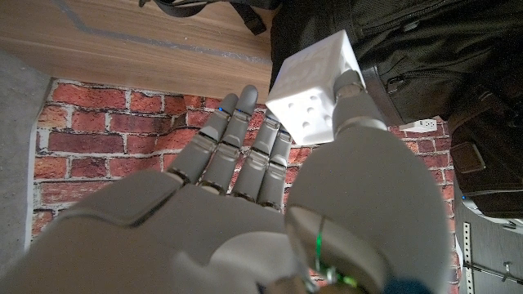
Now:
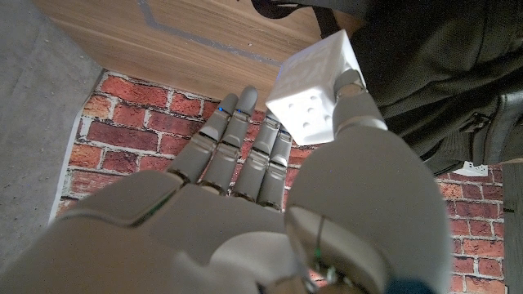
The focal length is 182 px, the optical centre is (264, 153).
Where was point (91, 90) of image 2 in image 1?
[43, 101]
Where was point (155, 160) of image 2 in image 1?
[125, 161]
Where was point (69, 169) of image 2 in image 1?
[35, 183]
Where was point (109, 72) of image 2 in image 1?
[58, 80]
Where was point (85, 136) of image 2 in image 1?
[46, 148]
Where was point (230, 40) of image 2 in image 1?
[165, 36]
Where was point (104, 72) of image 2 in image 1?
[53, 80]
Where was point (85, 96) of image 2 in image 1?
[37, 108]
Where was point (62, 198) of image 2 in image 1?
[35, 211]
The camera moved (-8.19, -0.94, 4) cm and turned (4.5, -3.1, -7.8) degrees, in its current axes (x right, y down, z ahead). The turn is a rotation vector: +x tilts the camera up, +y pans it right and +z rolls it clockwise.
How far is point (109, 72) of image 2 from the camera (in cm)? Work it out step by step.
Match in image 1: (58, 80)
Lens distortion: small, but non-square pixels can throw off triangulation
Estimated depth: about 53.5 cm
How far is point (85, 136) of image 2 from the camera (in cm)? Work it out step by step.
Match in image 1: (46, 148)
Lens distortion: small
Without the rotation = (46, 148) rotated by (-4.5, 3.1, 7.8) degrees = (71, 135)
Disparity in x = 71 - 85 = -14 px
Pixels from centre = 71 - 264 = -193 px
Depth = (focal length * move right - pixels from centre * move ahead) / disparity = (182 * (-8.19) - (-193) * 4) / (-14) = (-1490.58 - (-772)) / (-14) = -718.58 / (-14) = 51.3 cm
